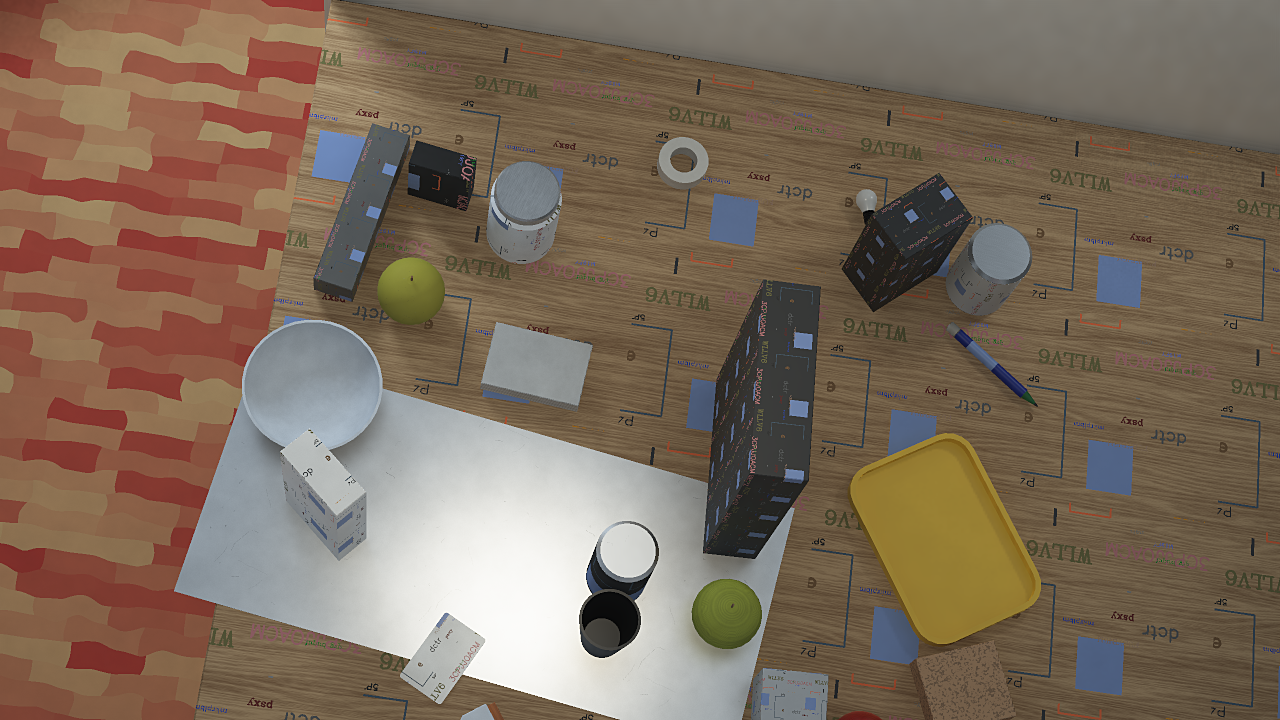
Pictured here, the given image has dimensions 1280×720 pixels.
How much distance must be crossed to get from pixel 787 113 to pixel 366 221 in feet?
1.713

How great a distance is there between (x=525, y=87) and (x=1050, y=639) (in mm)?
875

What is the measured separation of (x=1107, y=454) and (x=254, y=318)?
1320 mm

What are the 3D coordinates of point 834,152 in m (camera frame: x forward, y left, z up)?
(2.598, -0.230, 0.246)

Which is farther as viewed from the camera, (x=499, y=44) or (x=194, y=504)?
(x=194, y=504)

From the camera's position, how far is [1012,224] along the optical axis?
8.511 feet

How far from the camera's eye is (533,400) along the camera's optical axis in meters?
2.449

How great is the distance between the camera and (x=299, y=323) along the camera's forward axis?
7.898 feet

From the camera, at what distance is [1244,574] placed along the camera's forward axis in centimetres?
248.5

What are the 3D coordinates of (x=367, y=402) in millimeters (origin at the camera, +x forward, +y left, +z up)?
(2410, 299, -47)

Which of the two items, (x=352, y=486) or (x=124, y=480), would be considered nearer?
(x=352, y=486)

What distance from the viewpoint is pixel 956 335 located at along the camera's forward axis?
252.8cm

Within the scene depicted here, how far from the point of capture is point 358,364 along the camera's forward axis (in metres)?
2.426

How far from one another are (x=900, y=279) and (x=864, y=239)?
0.204ft

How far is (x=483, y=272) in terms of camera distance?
2.497 meters

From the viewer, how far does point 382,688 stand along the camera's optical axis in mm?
2330

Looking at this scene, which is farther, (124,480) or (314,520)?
(124,480)
